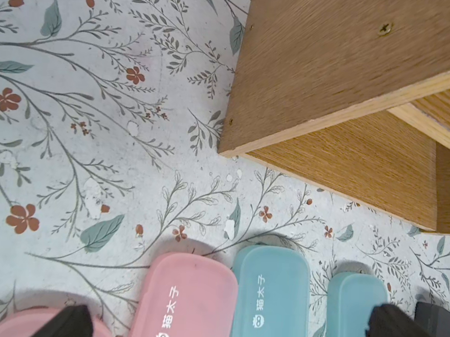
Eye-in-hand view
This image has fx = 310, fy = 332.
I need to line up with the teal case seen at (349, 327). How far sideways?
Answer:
10.9cm to the right
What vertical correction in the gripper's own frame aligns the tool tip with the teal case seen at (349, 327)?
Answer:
19.9cm down
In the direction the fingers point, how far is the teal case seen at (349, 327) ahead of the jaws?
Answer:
13.4cm
